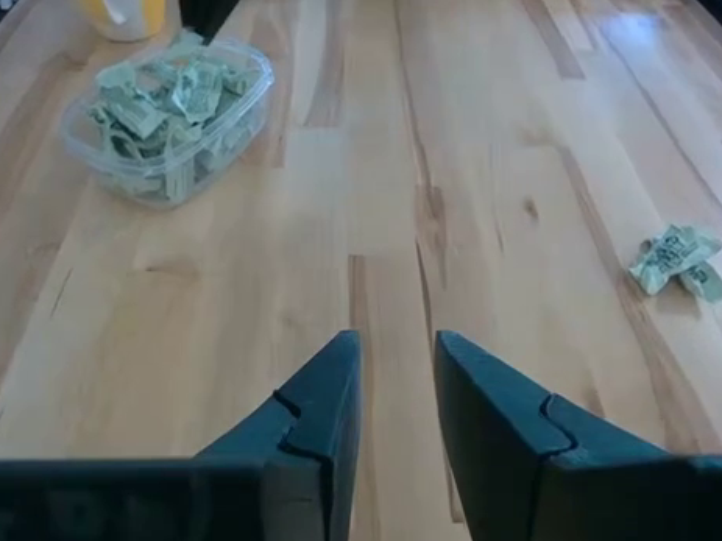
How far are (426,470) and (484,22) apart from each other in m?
0.45

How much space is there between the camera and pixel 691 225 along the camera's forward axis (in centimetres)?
34.9

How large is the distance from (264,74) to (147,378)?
0.22 m

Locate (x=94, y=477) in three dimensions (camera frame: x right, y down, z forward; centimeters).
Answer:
(-1.8, 1.4, 3.5)

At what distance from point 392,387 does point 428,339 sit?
3.6 centimetres

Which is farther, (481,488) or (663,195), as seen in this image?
(663,195)

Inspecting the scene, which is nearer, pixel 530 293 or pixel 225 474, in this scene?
pixel 225 474

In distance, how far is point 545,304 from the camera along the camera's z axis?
11.87 inches

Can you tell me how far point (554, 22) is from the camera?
20.55 inches

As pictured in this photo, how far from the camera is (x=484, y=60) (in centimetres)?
46.7

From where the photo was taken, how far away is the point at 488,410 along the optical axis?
8.0cm

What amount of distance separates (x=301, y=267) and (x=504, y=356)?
5.04 inches

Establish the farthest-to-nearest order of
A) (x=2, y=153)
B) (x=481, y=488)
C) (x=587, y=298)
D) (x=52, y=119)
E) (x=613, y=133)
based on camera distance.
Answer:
(x=613, y=133) > (x=52, y=119) > (x=2, y=153) > (x=587, y=298) > (x=481, y=488)

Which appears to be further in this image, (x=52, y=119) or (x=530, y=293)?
(x=52, y=119)

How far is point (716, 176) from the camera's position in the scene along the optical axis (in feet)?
1.25

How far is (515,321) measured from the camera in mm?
292

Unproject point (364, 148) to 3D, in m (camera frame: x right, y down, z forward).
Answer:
(0.002, -0.091, 0.381)

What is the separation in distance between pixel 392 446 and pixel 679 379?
0.535 ft

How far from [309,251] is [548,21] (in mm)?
390

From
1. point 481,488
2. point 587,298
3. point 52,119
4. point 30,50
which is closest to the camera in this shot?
point 481,488

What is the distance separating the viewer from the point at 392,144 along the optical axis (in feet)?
1.26

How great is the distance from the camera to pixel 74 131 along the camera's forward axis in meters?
0.32

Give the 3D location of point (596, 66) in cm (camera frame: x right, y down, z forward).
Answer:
(21.9, -19.0, 47.1)
